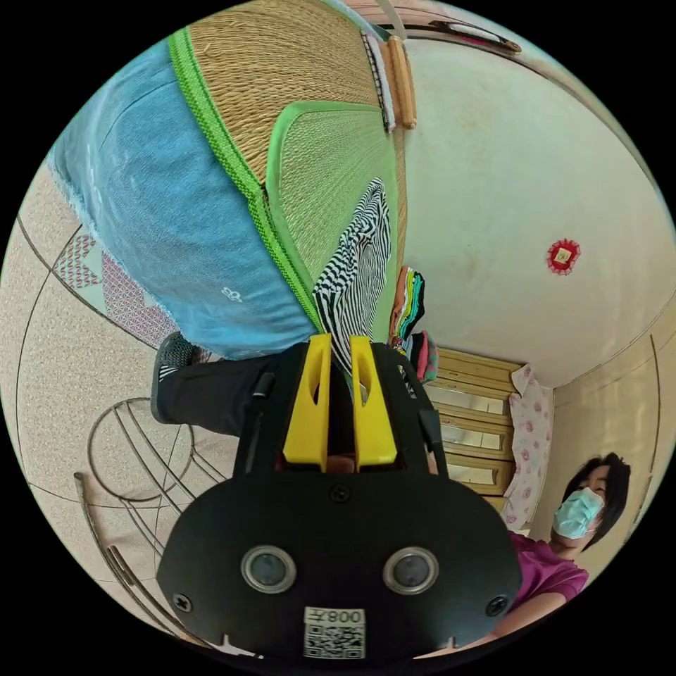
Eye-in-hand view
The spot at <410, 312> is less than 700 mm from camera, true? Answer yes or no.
No.
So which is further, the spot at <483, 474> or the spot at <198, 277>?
spot at <483, 474>
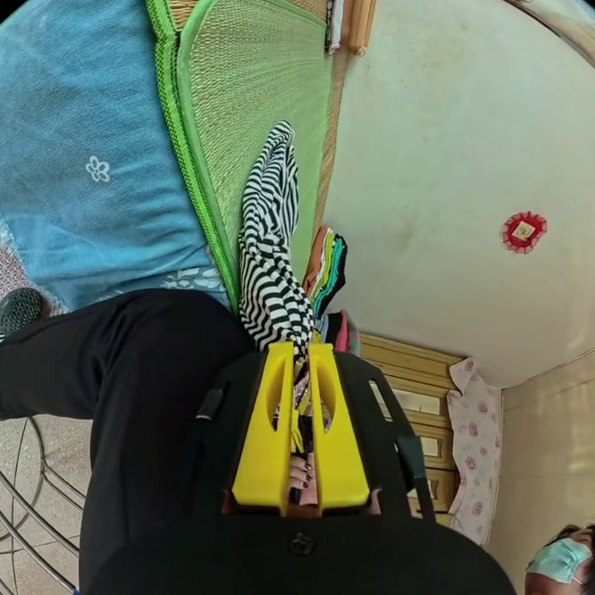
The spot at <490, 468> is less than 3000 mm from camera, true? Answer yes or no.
Yes.
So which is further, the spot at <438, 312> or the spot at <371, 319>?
spot at <371, 319>
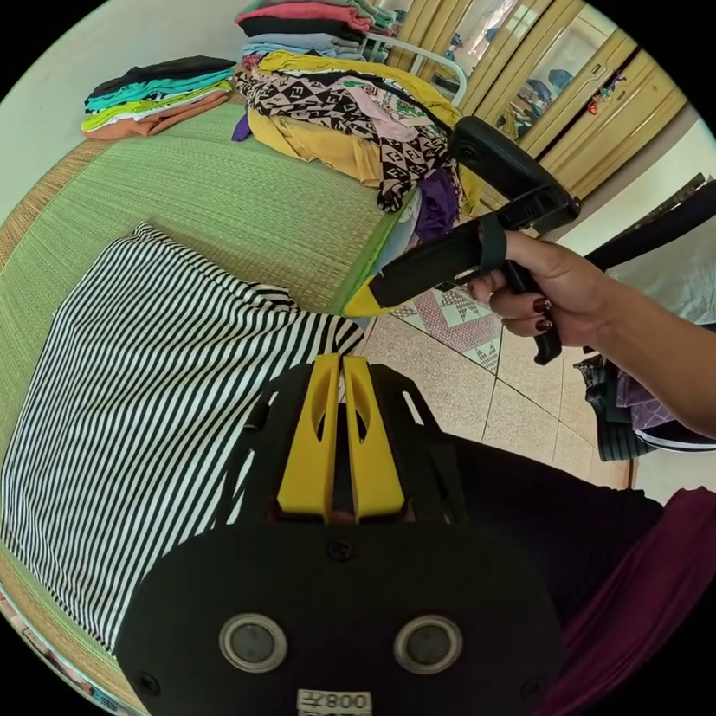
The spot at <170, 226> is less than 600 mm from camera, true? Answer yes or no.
Yes.
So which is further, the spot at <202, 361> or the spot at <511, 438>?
spot at <511, 438>
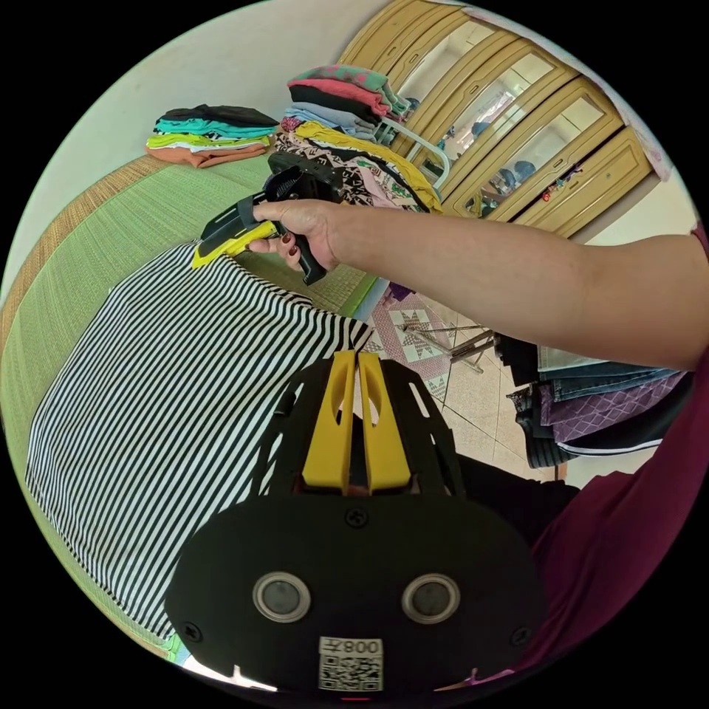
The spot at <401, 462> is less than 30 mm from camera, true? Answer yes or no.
No.
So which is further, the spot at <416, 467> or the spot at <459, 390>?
spot at <459, 390>
